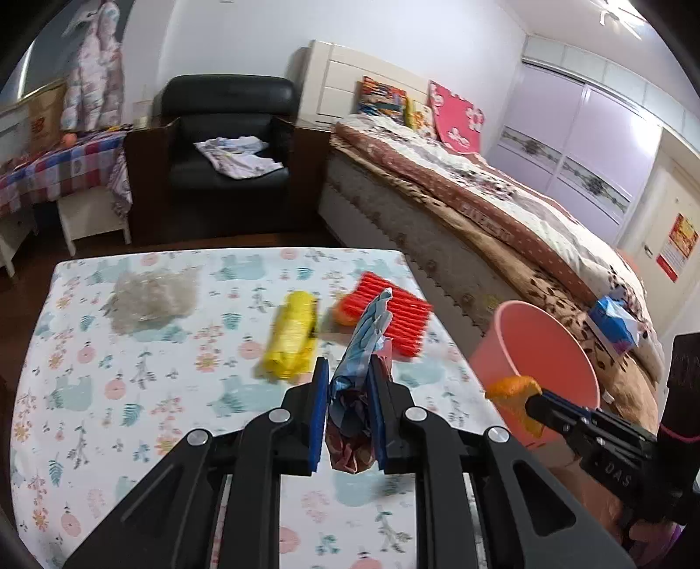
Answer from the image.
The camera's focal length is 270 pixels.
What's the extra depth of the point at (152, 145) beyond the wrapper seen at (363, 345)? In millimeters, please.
583 mm.
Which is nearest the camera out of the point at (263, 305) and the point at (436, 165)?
The point at (263, 305) is the nearer one.
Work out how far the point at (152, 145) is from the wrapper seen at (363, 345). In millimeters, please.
I get 1131 mm.
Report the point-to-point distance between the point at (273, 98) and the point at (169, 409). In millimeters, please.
Around 1669 mm.
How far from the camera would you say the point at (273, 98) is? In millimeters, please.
Maybe 1225 mm.
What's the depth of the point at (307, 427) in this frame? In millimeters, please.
Estimated at 72 mm.
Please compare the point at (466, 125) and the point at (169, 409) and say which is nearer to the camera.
The point at (169, 409) is closer to the camera.
